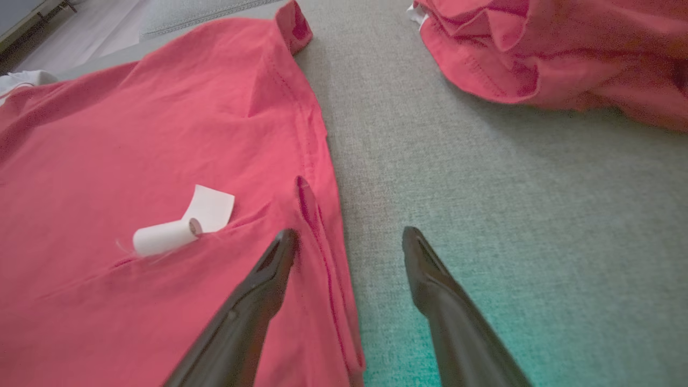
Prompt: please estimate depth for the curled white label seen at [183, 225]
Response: 0.11 meters.

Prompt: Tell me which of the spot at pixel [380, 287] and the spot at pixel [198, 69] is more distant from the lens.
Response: The spot at pixel [198, 69].

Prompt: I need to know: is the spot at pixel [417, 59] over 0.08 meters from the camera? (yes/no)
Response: Yes.

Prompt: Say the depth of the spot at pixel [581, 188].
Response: 0.11 meters.

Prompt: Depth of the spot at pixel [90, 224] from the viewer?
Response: 0.14 meters.

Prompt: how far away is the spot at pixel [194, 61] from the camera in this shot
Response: 0.19 meters.

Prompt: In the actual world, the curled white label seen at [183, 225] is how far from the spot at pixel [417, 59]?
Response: 0.17 meters.

